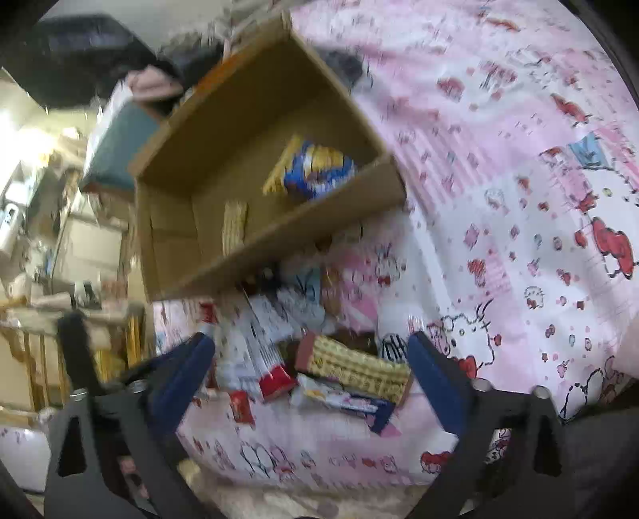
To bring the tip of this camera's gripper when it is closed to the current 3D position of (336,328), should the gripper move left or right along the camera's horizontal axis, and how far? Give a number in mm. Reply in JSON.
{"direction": "right", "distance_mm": 23}

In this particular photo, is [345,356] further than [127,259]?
No

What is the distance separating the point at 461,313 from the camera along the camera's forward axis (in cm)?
15.7

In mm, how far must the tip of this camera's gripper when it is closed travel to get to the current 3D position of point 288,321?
110

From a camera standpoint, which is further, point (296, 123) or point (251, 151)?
point (251, 151)

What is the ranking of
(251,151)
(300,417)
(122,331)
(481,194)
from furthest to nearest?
(122,331) > (251,151) > (300,417) > (481,194)

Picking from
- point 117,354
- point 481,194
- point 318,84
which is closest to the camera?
point 481,194

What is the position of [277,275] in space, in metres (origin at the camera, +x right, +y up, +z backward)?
(-0.033, -0.011, -0.259)

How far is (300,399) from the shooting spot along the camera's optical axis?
194 millimetres

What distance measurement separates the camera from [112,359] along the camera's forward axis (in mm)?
1237

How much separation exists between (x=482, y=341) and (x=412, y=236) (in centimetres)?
10.4

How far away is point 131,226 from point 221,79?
277.7 cm

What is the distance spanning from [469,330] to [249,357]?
22.6 centimetres

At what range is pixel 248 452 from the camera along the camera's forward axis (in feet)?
0.738

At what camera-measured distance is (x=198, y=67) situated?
621 millimetres

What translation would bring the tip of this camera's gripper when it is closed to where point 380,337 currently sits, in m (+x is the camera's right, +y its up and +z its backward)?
(0.056, -0.021, -0.057)

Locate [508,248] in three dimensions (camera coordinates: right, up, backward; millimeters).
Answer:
(152, 13, -143)

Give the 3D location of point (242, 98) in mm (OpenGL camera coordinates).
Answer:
(-76, 189, -223)

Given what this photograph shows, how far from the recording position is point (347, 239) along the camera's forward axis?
232mm

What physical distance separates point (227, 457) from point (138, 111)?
1040 millimetres

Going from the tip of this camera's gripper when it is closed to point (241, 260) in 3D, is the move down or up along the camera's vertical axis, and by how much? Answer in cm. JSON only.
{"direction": "up", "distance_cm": 4.0}

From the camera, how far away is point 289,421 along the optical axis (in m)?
0.209

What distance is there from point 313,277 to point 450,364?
0.174m

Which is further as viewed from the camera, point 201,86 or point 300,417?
point 201,86

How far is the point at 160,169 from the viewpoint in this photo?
0.896 ft

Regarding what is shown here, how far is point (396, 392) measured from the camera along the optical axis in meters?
0.161

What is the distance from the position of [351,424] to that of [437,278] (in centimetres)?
14.2
